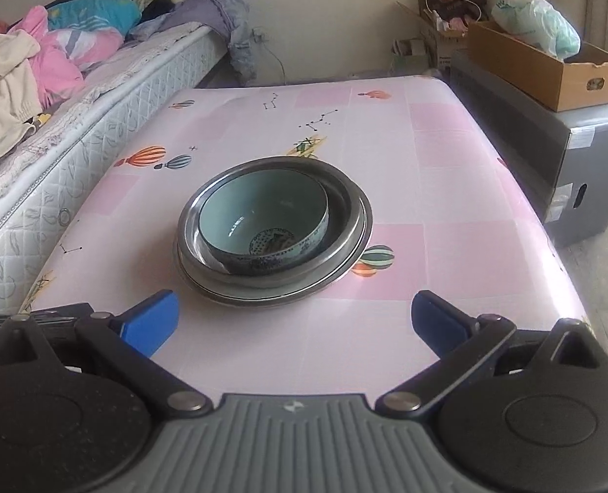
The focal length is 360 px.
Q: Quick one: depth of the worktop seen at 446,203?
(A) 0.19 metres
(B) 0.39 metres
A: (B)
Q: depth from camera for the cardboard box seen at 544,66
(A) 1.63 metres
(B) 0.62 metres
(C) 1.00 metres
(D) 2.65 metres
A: (B)
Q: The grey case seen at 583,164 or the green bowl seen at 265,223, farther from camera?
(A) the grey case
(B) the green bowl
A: (A)
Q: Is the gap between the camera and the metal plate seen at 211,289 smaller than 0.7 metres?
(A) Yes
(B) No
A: (A)
